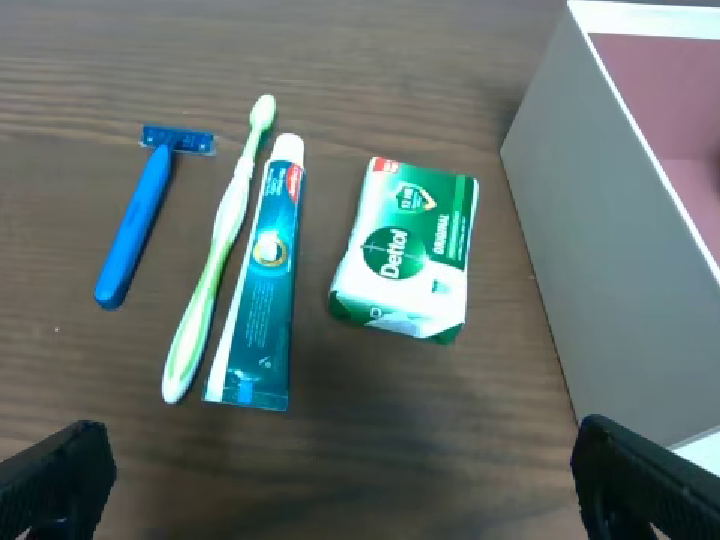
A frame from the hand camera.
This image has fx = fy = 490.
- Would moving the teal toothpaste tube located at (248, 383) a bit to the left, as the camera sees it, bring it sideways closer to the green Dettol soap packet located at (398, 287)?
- no
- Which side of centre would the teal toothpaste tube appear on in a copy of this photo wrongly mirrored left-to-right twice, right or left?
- left
